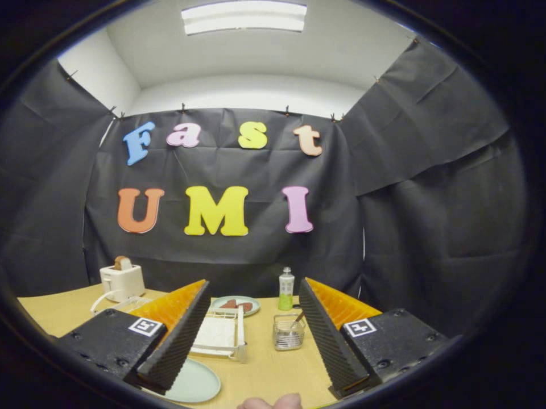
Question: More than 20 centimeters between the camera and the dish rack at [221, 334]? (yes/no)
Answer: Yes

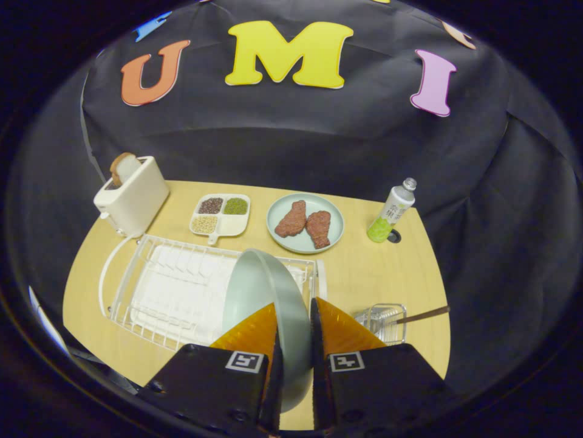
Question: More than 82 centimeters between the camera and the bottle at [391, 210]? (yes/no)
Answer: No

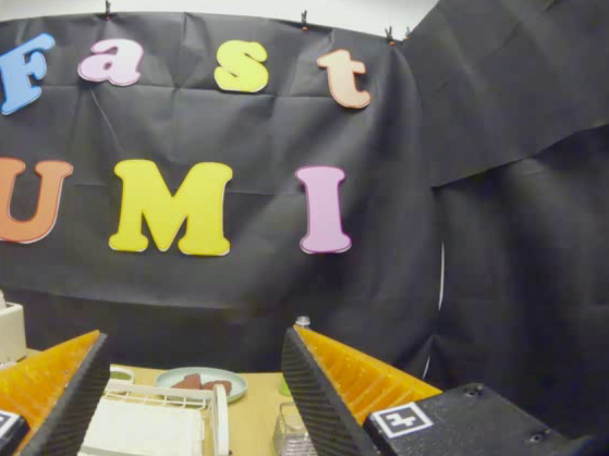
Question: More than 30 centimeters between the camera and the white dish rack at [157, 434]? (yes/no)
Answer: Yes

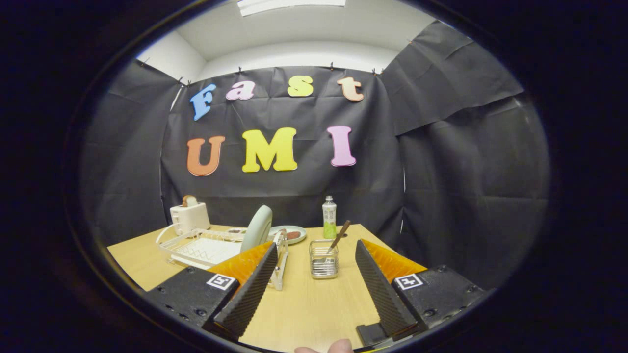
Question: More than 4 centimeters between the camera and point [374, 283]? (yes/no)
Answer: Yes

